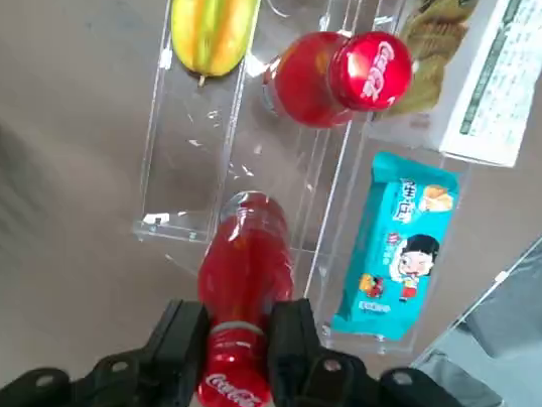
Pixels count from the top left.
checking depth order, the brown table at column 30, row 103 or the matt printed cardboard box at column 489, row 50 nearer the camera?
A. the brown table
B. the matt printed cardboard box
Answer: B
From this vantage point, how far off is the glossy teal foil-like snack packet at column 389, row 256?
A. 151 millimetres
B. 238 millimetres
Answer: B
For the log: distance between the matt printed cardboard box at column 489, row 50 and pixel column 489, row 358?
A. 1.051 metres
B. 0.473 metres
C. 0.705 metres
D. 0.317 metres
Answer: A
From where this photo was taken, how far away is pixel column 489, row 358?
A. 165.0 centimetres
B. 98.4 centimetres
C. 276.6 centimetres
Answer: B
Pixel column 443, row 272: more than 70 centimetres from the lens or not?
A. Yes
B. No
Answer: B
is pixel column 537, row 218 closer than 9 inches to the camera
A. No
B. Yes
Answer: A
